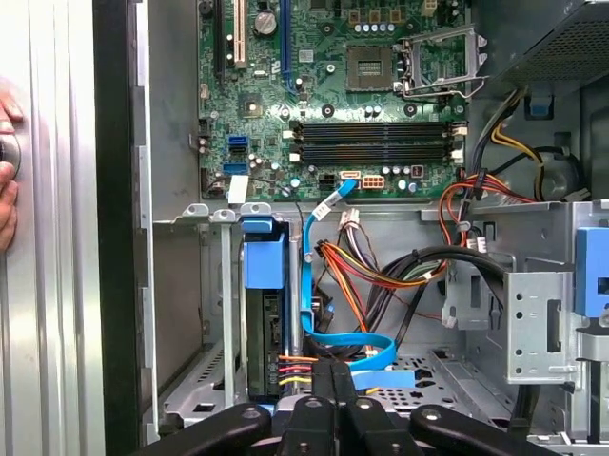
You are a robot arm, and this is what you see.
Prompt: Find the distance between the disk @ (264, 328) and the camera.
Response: The disk @ (264, 328) sits about 0.215m away.

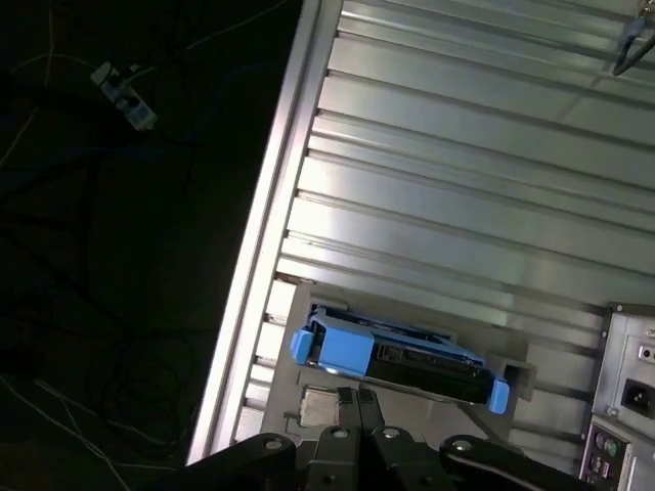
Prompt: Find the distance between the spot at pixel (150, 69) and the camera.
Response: The spot at pixel (150, 69) sits about 1.235m away.

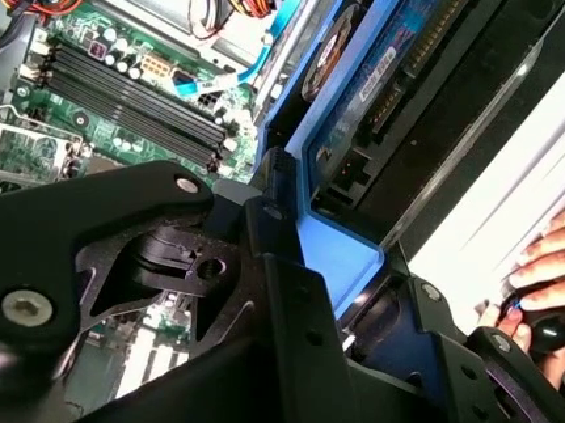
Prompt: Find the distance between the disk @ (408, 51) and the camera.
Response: The disk @ (408, 51) sits about 0.128m away.

